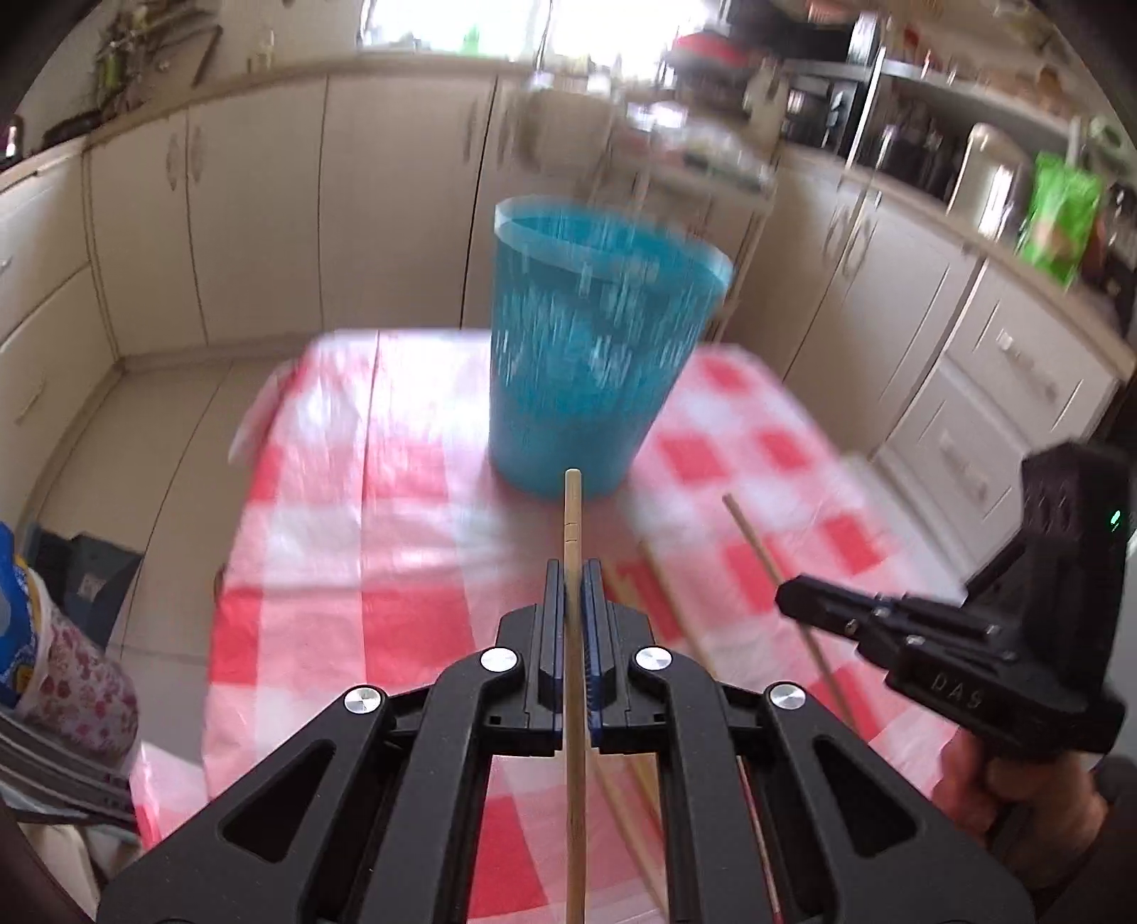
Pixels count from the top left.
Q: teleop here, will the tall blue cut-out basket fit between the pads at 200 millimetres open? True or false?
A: true
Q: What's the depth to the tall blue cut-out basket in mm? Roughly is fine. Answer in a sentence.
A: The depth is 178 millimetres.
